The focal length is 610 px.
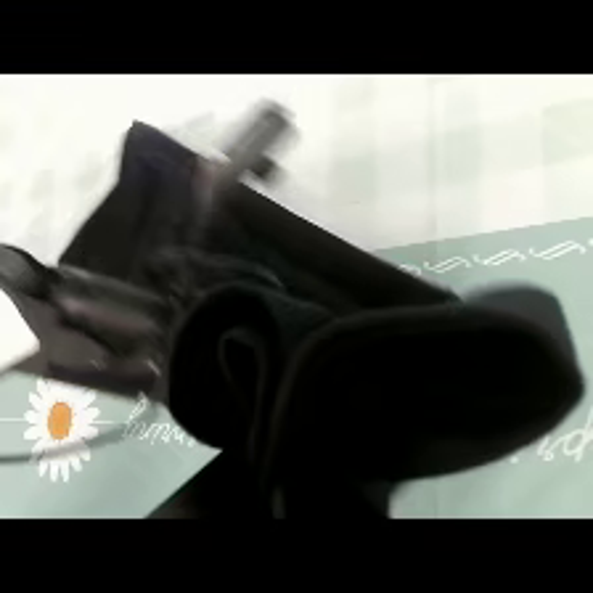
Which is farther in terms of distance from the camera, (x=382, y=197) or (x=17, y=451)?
(x=17, y=451)

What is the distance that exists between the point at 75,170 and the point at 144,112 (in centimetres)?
10.9

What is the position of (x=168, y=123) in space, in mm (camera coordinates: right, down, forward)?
(-88, -204, 599)

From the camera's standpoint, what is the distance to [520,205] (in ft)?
1.324

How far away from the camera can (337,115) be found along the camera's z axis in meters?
0.491

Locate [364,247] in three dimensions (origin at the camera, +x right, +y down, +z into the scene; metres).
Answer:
(0.081, -0.063, 0.462)

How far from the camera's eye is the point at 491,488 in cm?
39.1

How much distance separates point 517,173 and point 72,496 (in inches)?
19.37

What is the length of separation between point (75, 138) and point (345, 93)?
1.092ft

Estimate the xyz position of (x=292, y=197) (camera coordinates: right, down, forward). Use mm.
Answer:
(29, -110, 504)

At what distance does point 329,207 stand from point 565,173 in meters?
0.167

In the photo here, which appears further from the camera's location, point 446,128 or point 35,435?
point 35,435

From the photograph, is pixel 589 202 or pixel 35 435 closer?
pixel 589 202

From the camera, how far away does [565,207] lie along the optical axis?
388 mm

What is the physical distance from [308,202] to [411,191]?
0.086 metres

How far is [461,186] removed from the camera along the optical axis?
0.427 m

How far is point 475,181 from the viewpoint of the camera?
0.422 meters

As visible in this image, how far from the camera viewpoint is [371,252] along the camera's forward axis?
0.458 meters

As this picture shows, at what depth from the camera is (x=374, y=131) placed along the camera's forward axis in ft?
1.545

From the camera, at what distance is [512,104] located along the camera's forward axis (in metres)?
0.415

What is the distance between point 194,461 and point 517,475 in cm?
26.1
